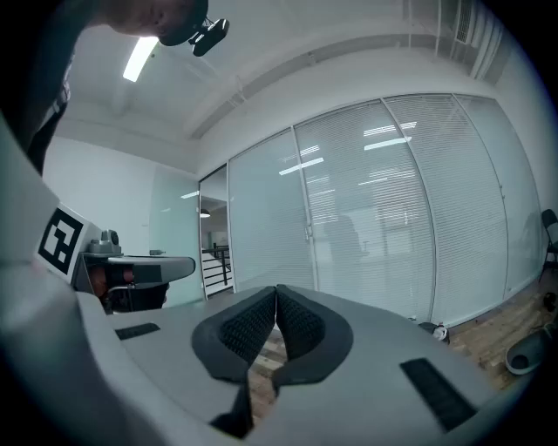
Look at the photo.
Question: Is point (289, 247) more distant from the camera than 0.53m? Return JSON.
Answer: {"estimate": true}

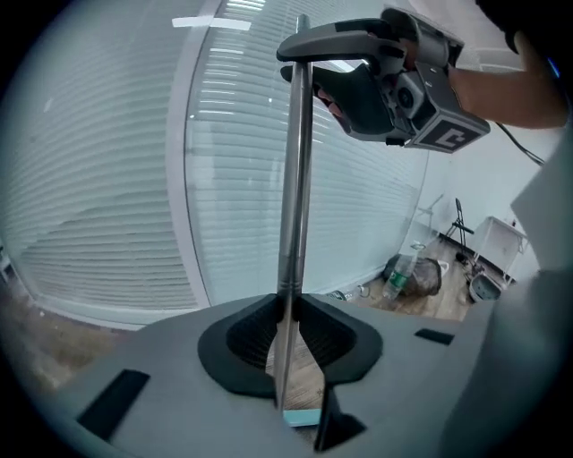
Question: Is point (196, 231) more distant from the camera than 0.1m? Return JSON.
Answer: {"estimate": true}

